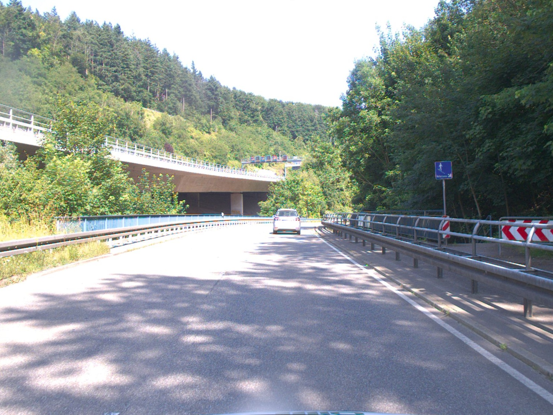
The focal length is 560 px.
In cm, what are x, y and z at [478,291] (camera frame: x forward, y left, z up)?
(941, -344, -136)

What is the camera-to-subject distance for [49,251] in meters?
13.8

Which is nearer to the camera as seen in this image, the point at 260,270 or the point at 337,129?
the point at 260,270

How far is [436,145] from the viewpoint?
84.2ft

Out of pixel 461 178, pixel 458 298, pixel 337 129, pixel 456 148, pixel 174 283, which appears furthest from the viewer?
pixel 337 129

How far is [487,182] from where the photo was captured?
25238 mm

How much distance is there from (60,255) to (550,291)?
11.5m

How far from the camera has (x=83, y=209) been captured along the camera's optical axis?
862 inches

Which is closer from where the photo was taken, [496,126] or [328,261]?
[328,261]

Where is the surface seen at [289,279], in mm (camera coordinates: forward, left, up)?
(11940, -272, -1461)

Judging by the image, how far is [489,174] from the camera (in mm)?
27139

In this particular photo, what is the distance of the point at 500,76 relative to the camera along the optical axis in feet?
64.2

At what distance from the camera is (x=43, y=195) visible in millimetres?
19654

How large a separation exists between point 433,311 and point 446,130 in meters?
17.3

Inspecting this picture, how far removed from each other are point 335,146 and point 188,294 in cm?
3668

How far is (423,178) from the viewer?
25.5m

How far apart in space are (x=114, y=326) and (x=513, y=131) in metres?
17.5

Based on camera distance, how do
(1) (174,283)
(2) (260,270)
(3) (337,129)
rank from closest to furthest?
(1) (174,283), (2) (260,270), (3) (337,129)

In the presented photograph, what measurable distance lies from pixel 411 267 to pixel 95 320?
8.13m

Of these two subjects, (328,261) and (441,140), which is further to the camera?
(441,140)

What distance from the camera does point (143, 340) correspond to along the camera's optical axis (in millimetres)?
6422

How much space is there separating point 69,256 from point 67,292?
487 centimetres

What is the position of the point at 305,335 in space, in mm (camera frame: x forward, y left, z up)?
(6691, -342, -1466)
